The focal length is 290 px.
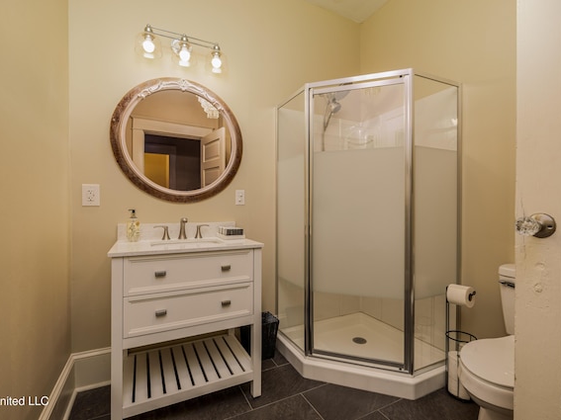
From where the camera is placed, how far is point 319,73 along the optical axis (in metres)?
2.46

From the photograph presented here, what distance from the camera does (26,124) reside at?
1.12 metres

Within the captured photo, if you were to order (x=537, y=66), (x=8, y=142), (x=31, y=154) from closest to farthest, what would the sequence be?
1. (x=537, y=66)
2. (x=8, y=142)
3. (x=31, y=154)

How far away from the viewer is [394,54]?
2353mm

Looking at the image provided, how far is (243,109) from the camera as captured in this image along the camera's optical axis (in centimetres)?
210

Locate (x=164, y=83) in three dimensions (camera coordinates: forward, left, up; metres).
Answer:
(1.83, 0.74, 0.81)

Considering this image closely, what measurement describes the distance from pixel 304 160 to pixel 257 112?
0.56 m

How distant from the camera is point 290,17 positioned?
7.59ft

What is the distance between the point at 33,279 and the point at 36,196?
1.13 feet

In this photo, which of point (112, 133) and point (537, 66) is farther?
point (112, 133)

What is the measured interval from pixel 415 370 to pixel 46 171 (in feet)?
7.12

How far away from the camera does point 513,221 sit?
161 cm

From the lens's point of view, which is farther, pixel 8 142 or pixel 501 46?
pixel 501 46

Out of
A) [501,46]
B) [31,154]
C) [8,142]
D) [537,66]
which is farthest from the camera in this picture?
[501,46]

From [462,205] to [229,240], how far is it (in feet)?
4.97

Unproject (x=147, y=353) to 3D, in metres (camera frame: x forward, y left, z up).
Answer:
(1.79, 0.83, -0.90)

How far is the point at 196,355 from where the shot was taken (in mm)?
1769

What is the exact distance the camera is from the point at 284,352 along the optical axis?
2.01 meters

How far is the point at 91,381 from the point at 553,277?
7.16 ft

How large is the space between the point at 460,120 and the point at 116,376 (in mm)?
2398

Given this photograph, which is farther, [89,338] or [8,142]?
[89,338]

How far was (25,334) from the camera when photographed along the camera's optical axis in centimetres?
107

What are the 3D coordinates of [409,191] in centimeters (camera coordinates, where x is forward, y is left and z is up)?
(164, -74, 11)
